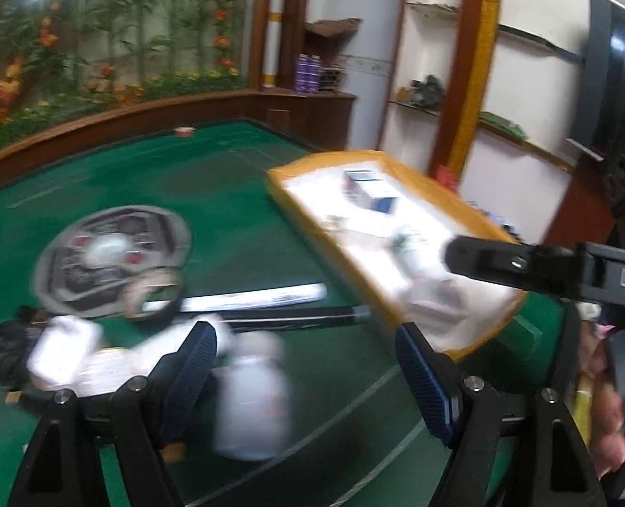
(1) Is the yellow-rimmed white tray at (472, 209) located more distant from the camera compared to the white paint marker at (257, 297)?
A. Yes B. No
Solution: A. Yes
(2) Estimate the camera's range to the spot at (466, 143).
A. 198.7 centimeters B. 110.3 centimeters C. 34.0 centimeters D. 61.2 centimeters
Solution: B. 110.3 centimeters
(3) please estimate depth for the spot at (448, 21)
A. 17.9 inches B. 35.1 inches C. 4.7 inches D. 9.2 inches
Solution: B. 35.1 inches
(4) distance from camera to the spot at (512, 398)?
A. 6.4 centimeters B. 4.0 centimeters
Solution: A. 6.4 centimeters
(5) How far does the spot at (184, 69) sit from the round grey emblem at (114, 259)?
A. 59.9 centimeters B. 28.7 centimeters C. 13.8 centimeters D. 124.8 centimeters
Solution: D. 124.8 centimeters
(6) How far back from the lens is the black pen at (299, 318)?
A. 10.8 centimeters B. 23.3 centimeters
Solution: B. 23.3 centimeters
